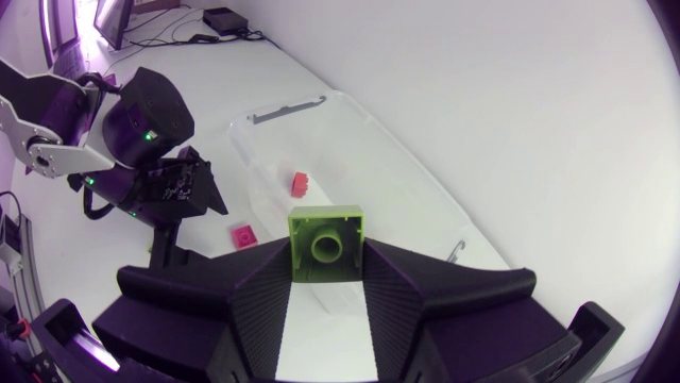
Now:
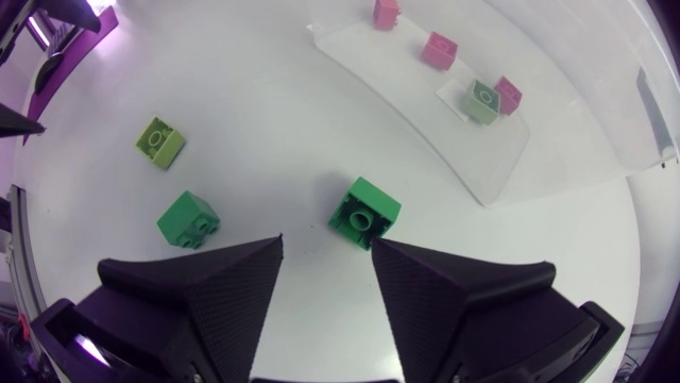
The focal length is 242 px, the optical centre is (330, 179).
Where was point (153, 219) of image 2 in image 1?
hidden
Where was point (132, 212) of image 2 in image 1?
hidden
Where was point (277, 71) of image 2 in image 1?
[228, 223]
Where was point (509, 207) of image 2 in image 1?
[352, 316]
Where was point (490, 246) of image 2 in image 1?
[333, 335]
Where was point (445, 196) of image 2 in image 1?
[307, 307]
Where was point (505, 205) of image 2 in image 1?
[348, 315]
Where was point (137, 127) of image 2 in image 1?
[143, 232]
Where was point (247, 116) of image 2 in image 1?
[209, 249]
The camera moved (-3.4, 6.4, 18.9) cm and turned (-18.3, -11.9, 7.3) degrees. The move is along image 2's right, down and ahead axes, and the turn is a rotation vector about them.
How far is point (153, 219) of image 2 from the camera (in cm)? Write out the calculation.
In image 1: hidden, so can't triangulate
Depth ≈ 15.3 cm
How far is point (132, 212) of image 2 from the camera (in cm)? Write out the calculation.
In image 1: hidden, so can't triangulate
Depth ≈ 15.3 cm
